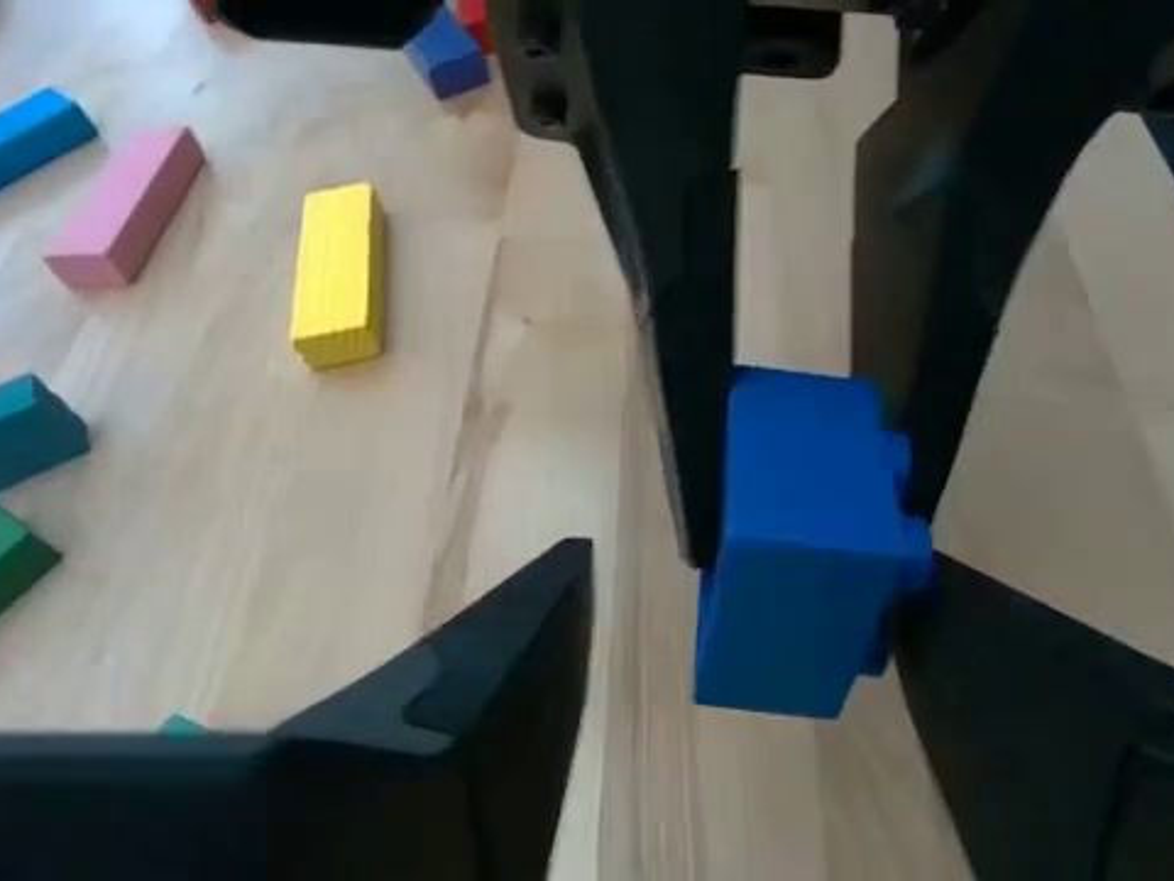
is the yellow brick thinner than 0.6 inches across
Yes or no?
no
